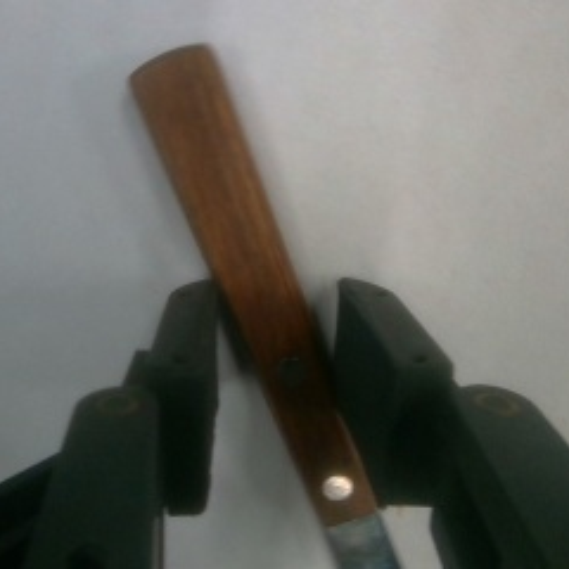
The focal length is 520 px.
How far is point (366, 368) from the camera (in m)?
0.078
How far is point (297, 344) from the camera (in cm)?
9.1
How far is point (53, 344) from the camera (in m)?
0.111
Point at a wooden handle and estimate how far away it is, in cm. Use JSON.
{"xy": [178, 84], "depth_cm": 9.2}
